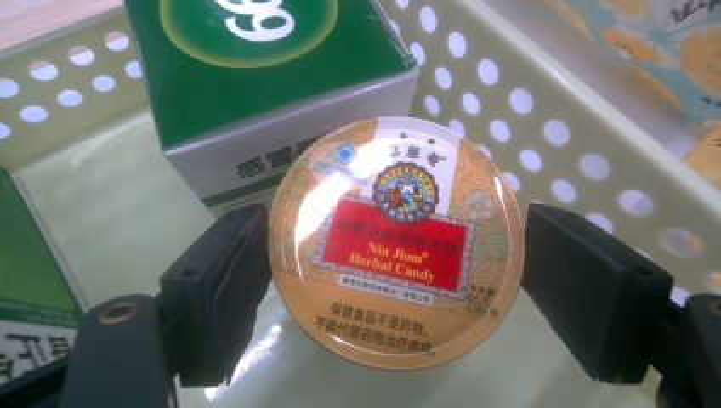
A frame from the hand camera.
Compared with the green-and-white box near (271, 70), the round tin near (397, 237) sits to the right in the photo.
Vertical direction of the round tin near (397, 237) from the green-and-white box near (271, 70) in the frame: down
